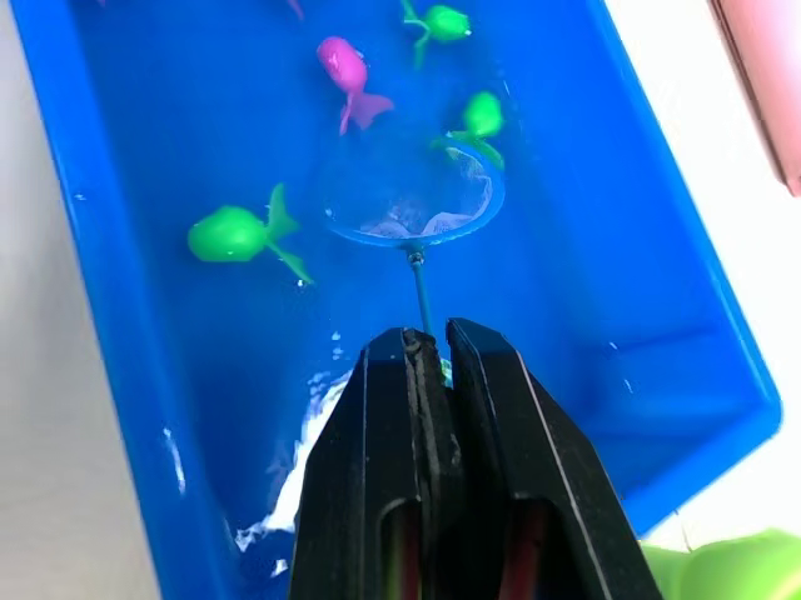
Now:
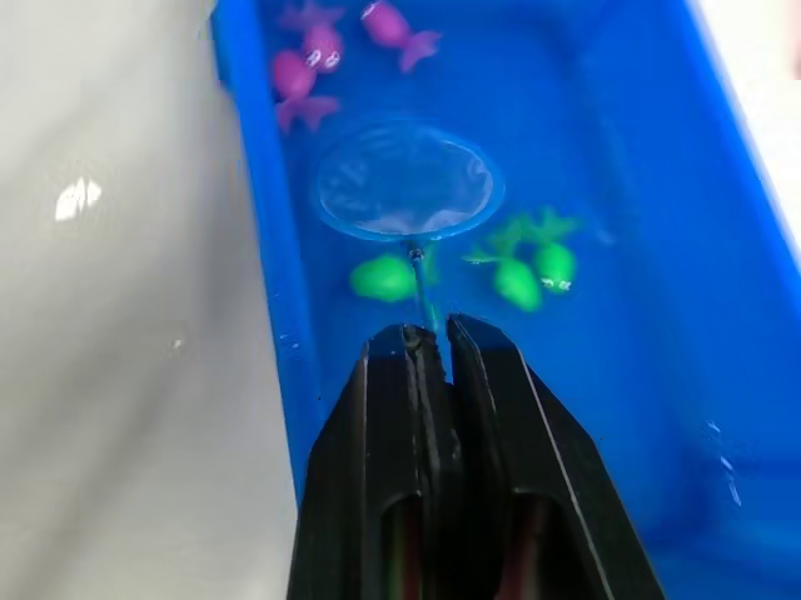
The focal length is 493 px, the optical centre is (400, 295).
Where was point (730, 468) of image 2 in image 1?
[619, 352]
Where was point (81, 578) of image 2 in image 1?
out of view
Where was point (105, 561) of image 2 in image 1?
out of view
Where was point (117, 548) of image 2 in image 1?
out of view
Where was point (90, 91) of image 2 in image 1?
out of view
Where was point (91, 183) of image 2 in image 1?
out of view
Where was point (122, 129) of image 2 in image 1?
out of view
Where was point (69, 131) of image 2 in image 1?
out of view
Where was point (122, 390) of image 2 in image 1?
out of view
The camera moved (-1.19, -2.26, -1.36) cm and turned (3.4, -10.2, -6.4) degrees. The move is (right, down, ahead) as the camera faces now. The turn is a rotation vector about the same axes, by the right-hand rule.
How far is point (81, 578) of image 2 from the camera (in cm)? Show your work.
Match in image 1: out of view, so can't triangulate
Estimated depth ≈ 15.7 cm
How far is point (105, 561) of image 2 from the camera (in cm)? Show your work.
Match in image 1: out of view, so can't triangulate
Estimated depth ≈ 15.9 cm
